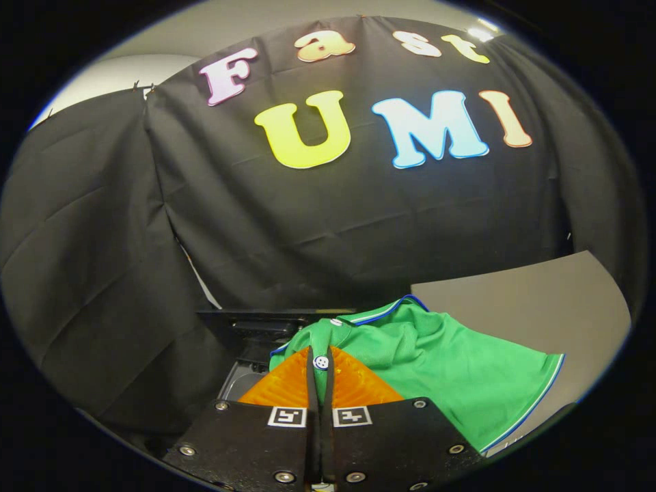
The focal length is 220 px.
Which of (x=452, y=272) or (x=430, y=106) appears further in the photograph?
(x=452, y=272)

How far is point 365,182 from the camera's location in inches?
28.11

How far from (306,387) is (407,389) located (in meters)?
0.066

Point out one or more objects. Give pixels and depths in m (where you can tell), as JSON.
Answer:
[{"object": "grey table", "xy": [530, 307]}, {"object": "green shirt", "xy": [443, 368], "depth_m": 0.113}]

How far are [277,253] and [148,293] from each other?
0.524 meters

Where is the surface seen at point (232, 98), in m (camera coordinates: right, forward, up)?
(-0.349, 0.597, 0.634)

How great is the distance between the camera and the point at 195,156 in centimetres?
65.7

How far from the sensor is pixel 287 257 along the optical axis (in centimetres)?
81.7

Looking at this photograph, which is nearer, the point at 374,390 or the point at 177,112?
the point at 374,390

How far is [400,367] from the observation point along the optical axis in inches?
4.75

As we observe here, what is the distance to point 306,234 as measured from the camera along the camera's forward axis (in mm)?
786

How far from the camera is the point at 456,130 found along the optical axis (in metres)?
0.554

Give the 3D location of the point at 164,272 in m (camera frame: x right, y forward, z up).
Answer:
(-0.592, 0.649, -0.102)

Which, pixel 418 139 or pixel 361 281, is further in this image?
pixel 361 281

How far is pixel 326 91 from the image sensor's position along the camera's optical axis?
0.596 metres

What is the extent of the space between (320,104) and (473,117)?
53.4cm

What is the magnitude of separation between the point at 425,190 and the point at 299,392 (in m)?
0.750

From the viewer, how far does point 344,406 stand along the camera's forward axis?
0.069 meters
